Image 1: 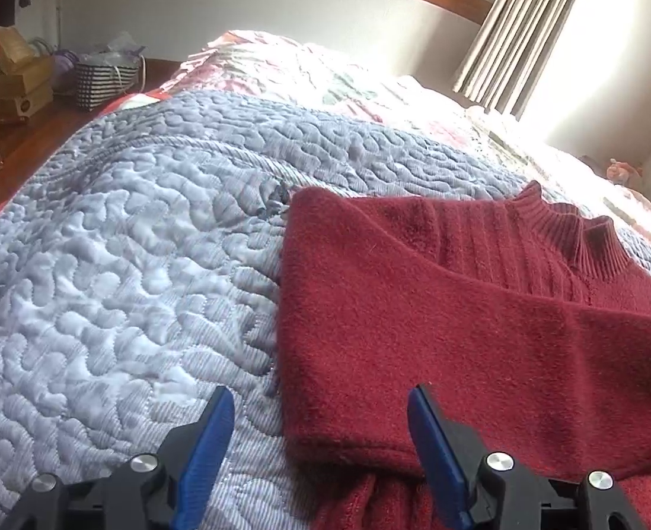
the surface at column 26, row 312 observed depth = 7 inches
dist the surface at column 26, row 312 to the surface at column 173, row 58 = 76 inches
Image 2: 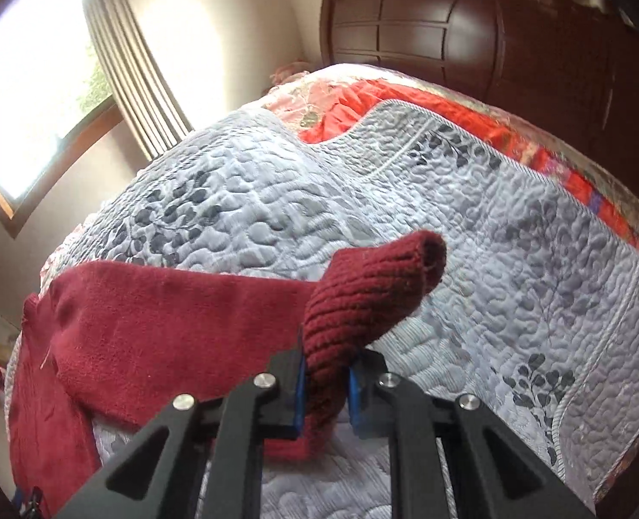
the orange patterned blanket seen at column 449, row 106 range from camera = 16 inches
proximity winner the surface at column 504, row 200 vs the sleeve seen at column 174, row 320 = the sleeve seen at column 174, row 320
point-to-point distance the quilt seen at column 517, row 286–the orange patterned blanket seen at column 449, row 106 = 14 inches
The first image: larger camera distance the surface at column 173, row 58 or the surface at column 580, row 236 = the surface at column 173, row 58
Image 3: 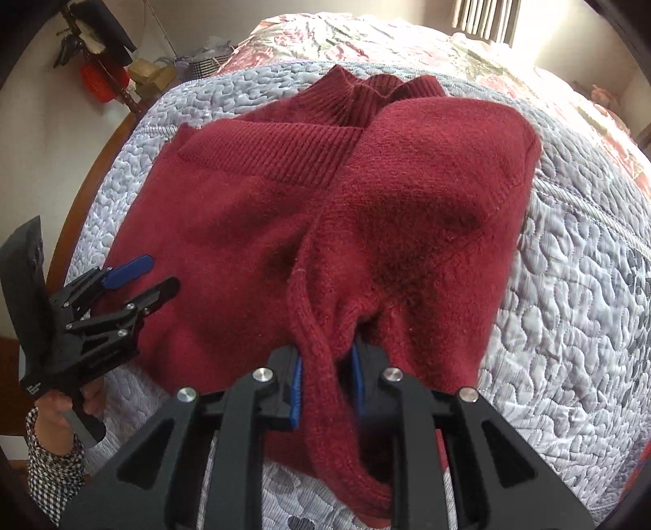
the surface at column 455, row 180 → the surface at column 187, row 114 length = 14 inches
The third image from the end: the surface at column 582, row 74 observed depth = 49 inches
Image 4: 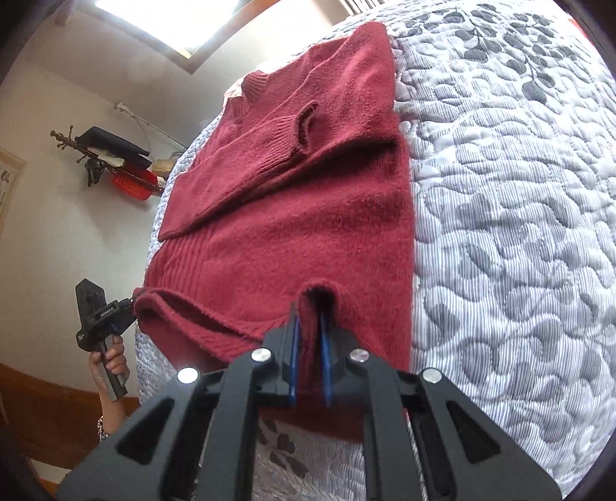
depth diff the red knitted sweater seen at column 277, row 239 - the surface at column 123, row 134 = -55 inches
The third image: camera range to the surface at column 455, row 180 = 4 inches
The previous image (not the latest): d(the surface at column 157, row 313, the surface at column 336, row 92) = 10 inches
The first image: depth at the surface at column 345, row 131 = 14 inches
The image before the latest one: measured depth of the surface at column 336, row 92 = 8 inches
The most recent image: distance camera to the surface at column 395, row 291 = 5 inches
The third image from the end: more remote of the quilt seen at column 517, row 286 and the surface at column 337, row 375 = the quilt seen at column 517, row 286
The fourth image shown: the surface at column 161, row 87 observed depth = 58 inches
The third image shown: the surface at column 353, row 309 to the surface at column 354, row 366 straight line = 1 inch
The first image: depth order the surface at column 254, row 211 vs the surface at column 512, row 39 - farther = the surface at column 512, row 39
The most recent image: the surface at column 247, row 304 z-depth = 8 inches
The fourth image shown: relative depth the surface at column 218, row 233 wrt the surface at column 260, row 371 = 8 inches
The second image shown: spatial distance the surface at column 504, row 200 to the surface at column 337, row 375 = 15 inches
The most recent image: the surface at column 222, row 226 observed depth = 11 inches
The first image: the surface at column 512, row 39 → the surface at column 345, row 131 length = 56 inches
